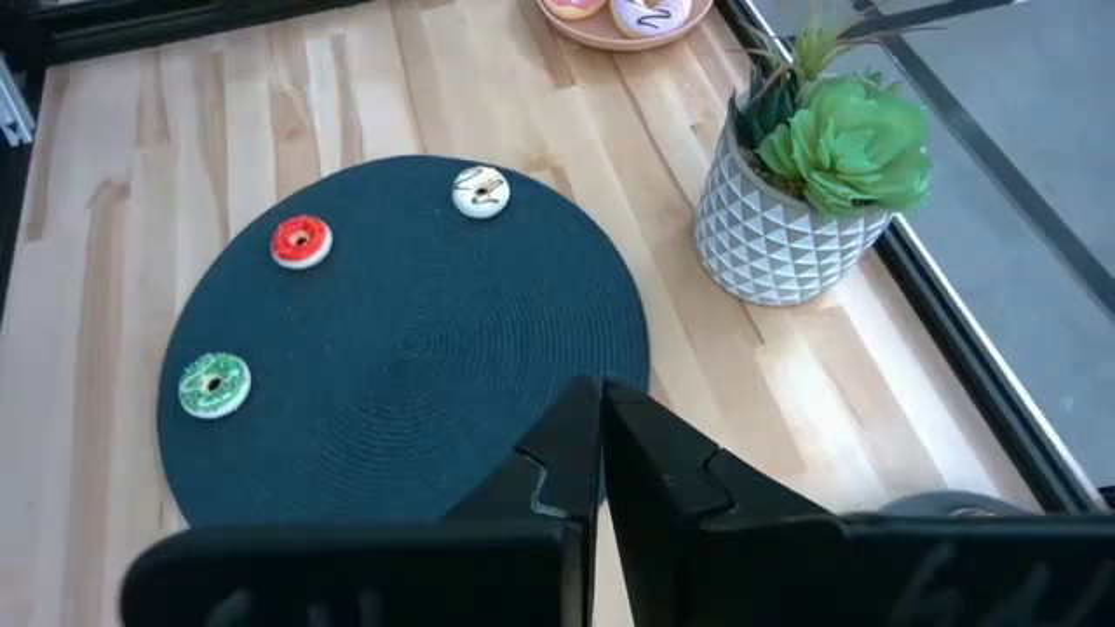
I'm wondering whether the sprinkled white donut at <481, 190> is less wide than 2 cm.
No
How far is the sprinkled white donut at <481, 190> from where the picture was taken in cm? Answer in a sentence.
The photo places the sprinkled white donut at <481, 190> at a depth of 49.2 cm.
